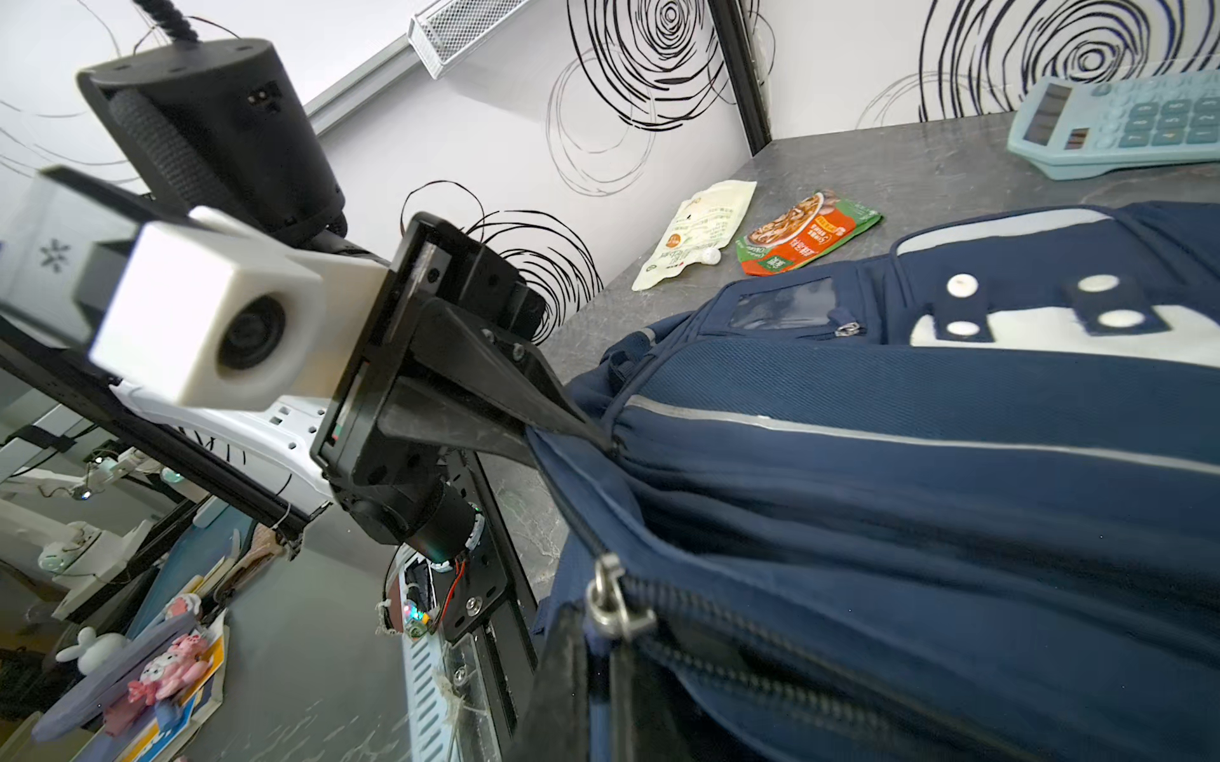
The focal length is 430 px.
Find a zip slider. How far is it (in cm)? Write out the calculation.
Location: (620, 623)
Edge pixels: (594, 575), (634, 636)
Size in pixels = √((634 - 594)² + (636 - 575)²) = 73 px
Real size ≈ 1.4 cm
Depth = focal length · real size / size in pixels = 430 · 1.4 / 73 = 8.2 cm
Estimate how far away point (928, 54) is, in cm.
55.2
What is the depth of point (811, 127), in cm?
74.0
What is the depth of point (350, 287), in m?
0.147
